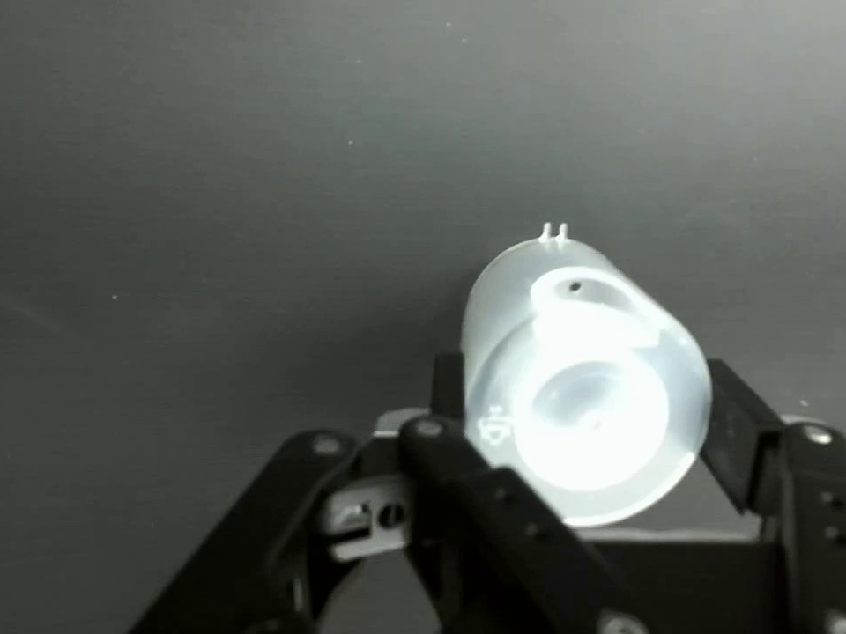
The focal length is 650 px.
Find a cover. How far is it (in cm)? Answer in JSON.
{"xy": [593, 475], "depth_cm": 15.4}
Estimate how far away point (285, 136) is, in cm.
19.8
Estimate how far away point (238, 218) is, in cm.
20.4
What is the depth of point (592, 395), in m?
0.150
